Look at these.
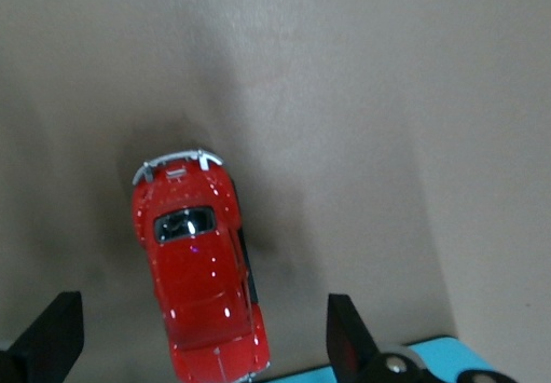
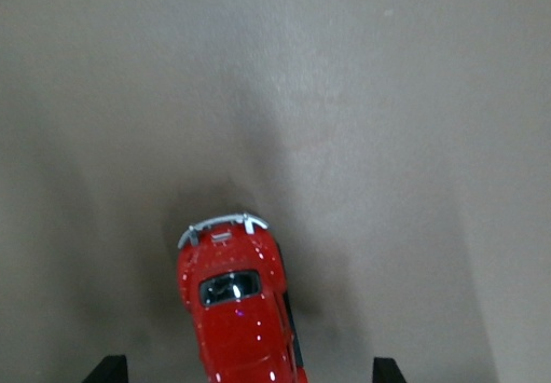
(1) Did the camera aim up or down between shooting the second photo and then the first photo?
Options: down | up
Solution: down
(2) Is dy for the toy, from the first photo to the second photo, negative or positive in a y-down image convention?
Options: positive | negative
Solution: positive
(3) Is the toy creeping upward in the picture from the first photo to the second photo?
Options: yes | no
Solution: no
